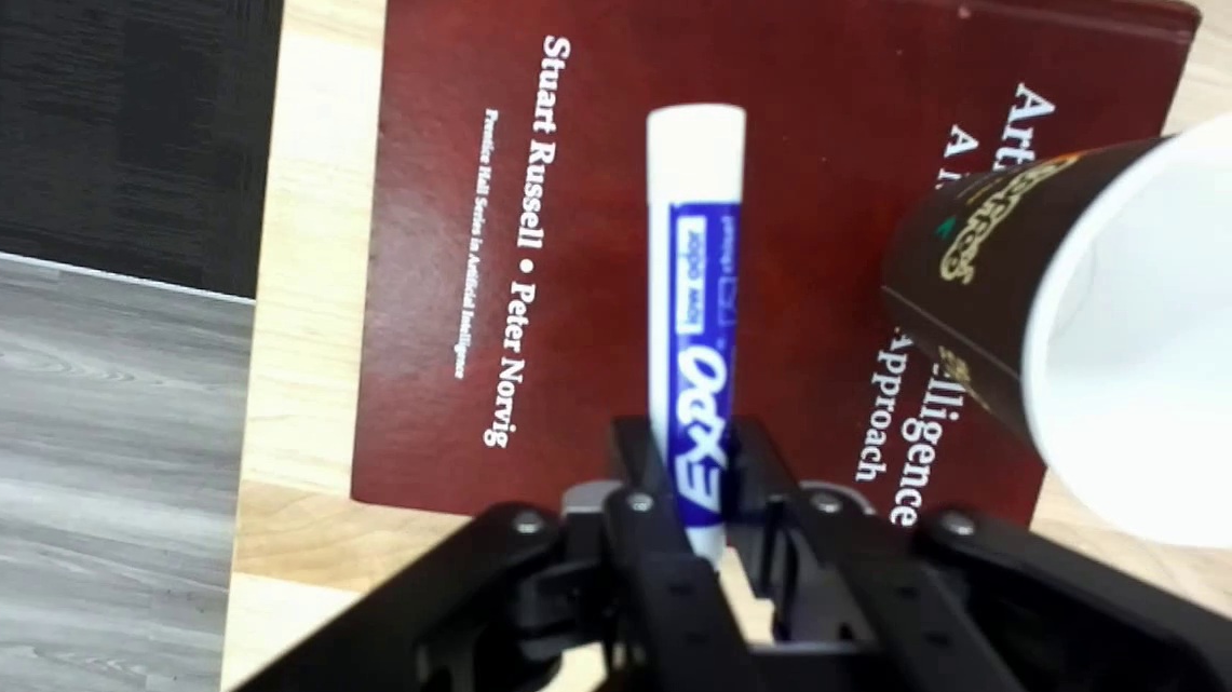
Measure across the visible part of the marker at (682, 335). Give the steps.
Actual size ≈ 1.7 cm
Edges: (648, 335), (734, 335)
Size in pixels = 734 − 648 = 86 px
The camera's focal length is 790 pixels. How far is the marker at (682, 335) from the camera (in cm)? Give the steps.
Depth = focal length × actual size ÷ size in pixels = 790 × 1.7 ÷ 86 = 15.6 cm
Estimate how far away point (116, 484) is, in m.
1.266
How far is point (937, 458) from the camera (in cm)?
28.1
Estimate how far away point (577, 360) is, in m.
0.271
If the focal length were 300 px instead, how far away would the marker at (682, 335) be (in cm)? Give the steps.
Depth = focal length × actual size ÷ size in pixels = 300 × 1.7 ÷ 86 = 5.9 cm
